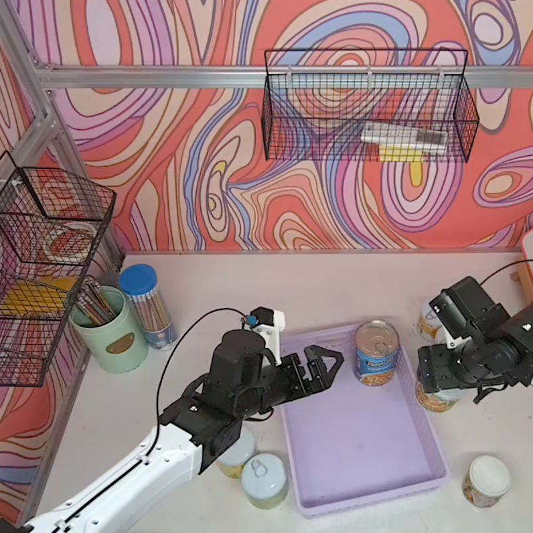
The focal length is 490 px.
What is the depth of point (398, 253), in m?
1.25
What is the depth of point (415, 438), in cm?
92.7
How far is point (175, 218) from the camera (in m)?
1.18
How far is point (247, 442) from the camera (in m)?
0.86
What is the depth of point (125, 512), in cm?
47.5
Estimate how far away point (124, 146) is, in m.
1.03
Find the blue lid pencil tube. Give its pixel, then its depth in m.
(140, 283), 0.906 m
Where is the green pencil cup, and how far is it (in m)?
(103, 319), 0.938 m
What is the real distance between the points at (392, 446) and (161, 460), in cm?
49.4
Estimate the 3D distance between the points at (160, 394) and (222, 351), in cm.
10.7
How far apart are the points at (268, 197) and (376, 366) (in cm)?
48.3
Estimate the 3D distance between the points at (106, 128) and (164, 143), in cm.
11.4
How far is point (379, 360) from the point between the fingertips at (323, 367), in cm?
15.1
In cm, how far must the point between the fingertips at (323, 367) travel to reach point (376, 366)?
15.7
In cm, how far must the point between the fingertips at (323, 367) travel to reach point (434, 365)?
19.3
